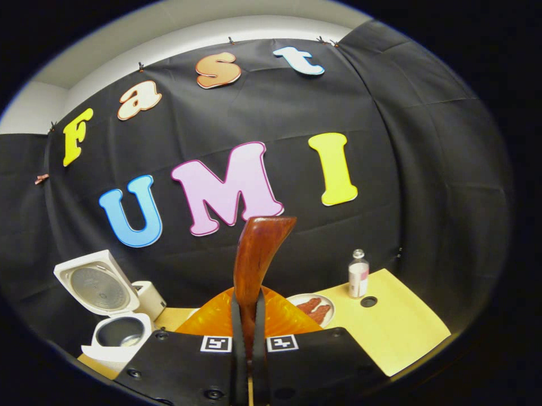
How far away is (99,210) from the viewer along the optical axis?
0.554m

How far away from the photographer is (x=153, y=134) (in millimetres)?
566

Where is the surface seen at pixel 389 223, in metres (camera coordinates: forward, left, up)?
(0.680, -0.539, -0.095)

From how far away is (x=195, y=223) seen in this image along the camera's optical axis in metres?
0.621

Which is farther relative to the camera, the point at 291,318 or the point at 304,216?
the point at 304,216

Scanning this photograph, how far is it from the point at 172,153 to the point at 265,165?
353mm

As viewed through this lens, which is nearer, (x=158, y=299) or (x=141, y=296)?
(x=141, y=296)

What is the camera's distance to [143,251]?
1.998 ft

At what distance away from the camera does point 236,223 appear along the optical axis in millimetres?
635

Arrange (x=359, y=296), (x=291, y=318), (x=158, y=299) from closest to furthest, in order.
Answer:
(x=291, y=318)
(x=359, y=296)
(x=158, y=299)

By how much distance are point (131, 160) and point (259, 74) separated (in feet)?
2.254

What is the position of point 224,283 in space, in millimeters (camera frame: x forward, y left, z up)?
(661, 181, -381)

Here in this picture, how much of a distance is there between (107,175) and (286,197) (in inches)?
31.33

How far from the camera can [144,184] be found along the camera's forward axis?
1.924 feet

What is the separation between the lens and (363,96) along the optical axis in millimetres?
628

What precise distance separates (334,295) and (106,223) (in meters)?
1.015

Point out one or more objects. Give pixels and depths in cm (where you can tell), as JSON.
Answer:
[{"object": "spoon handle", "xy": [253, 254], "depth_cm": 10.5}, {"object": "small bottle", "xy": [358, 274], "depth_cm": 43.7}, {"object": "cooker", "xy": [116, 332]}]

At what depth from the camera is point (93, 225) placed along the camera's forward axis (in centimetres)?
54.4
